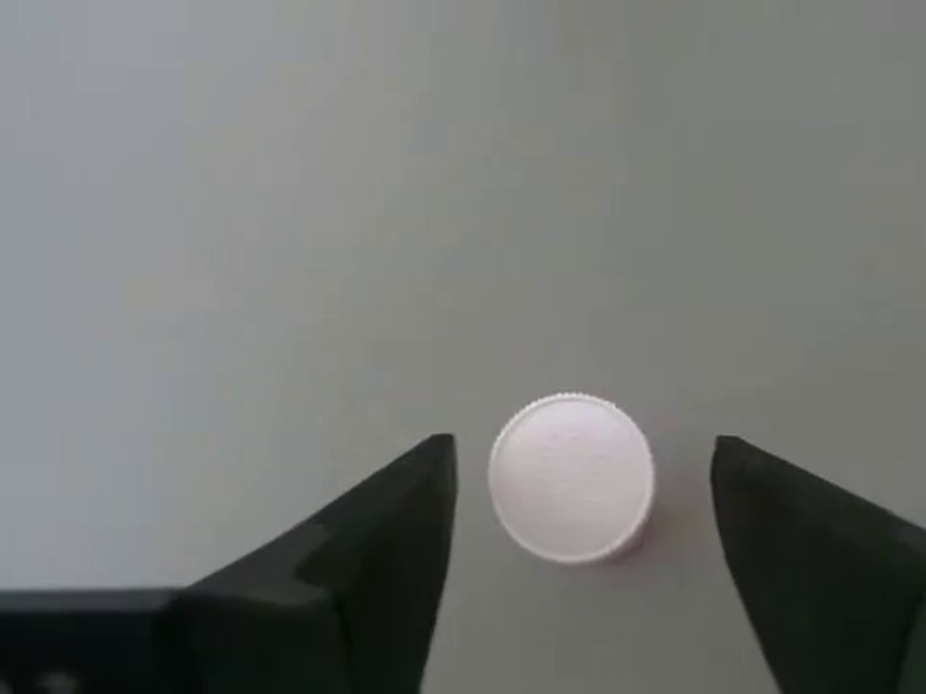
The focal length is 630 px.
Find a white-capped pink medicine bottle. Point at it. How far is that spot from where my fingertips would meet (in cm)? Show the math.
Where the fingertips would meet: at (586, 461), depth ~ 11.0 cm
White-capped pink medicine bottle: at (571, 477), depth ~ 9.7 cm
Forward = object depth - fingertip depth = 9.7 - 11.0 = -1.3 cm
Right of the fingertips ~ -0.3 cm
Down from the fingertips ~ 0.0 cm
Straight-line distance = sqrt(forward**2 + right**2 + down**2) = sqrt((-1.3)**2 + (-0.3)**2 + 0.0**2) = 1.3 cm
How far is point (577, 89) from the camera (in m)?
0.196
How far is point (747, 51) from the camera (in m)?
0.189
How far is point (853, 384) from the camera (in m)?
0.154
